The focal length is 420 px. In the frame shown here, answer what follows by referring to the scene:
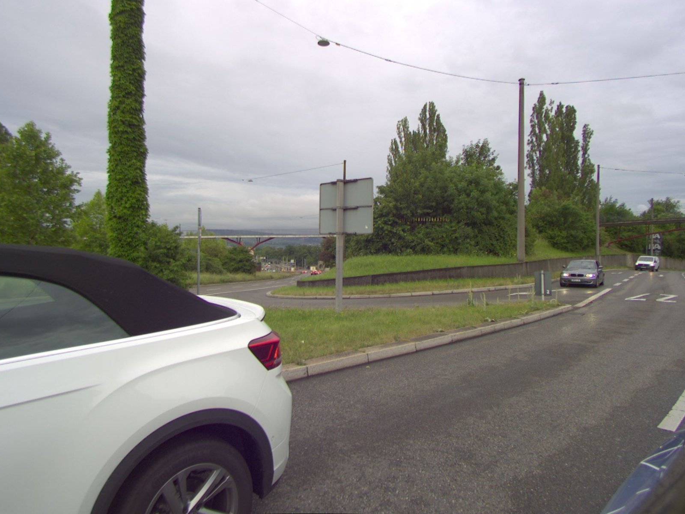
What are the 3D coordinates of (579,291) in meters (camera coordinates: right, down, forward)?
(10.43, 1.47, 19.52)

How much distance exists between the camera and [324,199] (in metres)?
12.9

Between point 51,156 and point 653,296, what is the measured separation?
3390 cm

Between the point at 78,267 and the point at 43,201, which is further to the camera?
the point at 43,201

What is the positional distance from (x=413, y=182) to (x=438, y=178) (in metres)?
2.66

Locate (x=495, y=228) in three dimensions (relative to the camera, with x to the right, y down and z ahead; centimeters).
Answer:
(1110, -197, 3174)

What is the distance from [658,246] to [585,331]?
84792 mm

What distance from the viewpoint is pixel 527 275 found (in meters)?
26.5

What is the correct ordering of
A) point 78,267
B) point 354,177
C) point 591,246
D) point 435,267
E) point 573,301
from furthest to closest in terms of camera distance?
point 591,246 → point 435,267 → point 573,301 → point 354,177 → point 78,267

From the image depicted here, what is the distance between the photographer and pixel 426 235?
31.4 m

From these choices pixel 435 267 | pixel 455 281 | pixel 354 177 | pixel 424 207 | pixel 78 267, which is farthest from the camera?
pixel 424 207

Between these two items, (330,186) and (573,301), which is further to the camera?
(573,301)

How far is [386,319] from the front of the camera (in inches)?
361

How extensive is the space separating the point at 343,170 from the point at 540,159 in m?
40.0

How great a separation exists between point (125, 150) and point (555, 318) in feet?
41.4

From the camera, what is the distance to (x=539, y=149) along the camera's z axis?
67556mm

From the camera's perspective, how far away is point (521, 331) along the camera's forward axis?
906cm

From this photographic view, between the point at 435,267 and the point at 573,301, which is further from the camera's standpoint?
the point at 435,267

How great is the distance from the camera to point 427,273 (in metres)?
23.5

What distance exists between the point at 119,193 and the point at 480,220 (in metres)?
25.3

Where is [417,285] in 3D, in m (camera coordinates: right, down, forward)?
(3.74, 1.38, 21.68)

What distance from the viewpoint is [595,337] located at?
27.6 ft

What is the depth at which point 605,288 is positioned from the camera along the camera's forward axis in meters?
21.3
